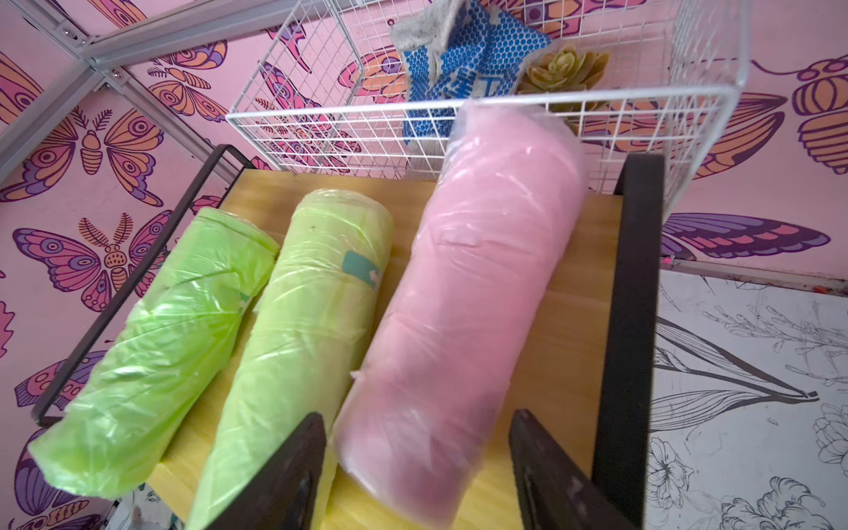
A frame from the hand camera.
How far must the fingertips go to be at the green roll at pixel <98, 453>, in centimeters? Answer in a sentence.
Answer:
The Euclidean distance from the gripper fingertips to the green roll at pixel <98, 453> is 13.8 cm.
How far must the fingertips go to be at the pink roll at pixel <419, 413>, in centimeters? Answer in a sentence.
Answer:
The Euclidean distance from the gripper fingertips to the pink roll at pixel <419, 413> is 1.8 cm.
